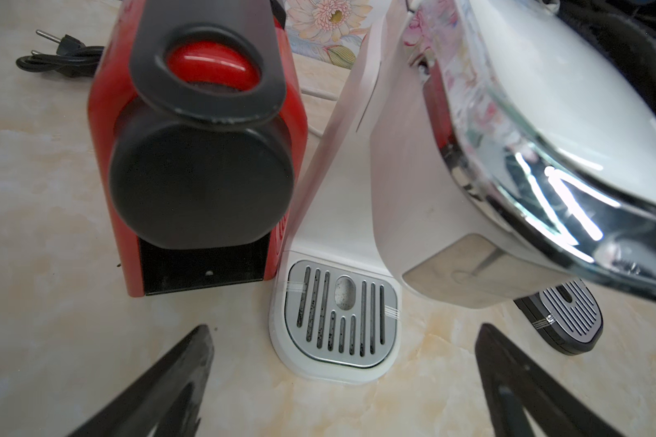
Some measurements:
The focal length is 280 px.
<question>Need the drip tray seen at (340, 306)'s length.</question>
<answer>9.9 centimetres, roughly.</answer>
